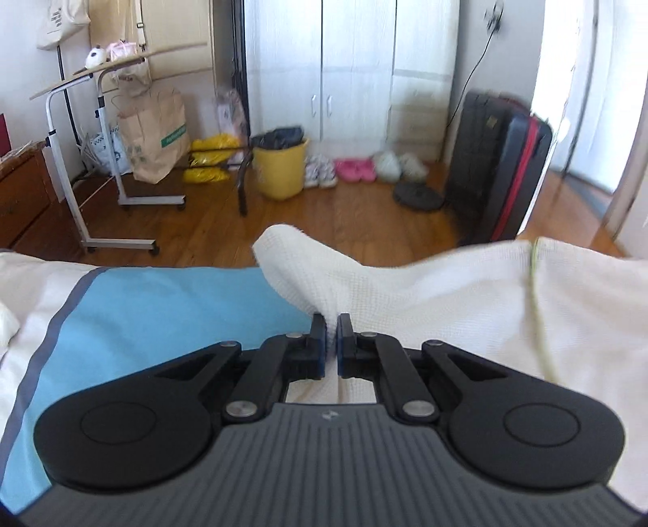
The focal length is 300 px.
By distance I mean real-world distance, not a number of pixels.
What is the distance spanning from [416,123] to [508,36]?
69.4 centimetres

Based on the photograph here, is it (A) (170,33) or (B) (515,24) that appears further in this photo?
(A) (170,33)

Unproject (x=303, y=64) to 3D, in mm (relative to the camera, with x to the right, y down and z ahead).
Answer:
(-115, -826, 1166)

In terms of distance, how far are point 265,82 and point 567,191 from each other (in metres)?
1.991

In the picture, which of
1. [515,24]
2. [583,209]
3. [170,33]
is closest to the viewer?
[515,24]

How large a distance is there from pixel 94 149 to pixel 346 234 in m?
1.175

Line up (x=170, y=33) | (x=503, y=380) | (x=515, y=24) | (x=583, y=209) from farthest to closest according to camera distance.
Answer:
(x=583, y=209)
(x=170, y=33)
(x=515, y=24)
(x=503, y=380)

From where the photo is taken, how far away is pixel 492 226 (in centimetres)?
86.0

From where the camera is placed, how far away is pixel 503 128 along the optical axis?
2.240 feet

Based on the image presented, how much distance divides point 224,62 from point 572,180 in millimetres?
2508

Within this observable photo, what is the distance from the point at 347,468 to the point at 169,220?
124.2 centimetres

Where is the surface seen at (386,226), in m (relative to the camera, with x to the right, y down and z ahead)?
(0.215, -0.091, 1.126)

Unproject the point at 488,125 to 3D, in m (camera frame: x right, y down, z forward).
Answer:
(0.474, -0.372, 0.756)

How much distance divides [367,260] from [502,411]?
93.0cm

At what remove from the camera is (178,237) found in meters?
1.012

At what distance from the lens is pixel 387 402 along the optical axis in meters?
0.065

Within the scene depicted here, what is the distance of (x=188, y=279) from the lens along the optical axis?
285mm

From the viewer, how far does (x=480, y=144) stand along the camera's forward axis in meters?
0.816

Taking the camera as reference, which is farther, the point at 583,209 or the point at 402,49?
the point at 583,209

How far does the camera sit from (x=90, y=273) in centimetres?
28.2

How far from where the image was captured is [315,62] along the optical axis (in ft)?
3.830

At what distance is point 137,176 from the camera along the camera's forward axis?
3.427ft

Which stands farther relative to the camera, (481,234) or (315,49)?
(315,49)
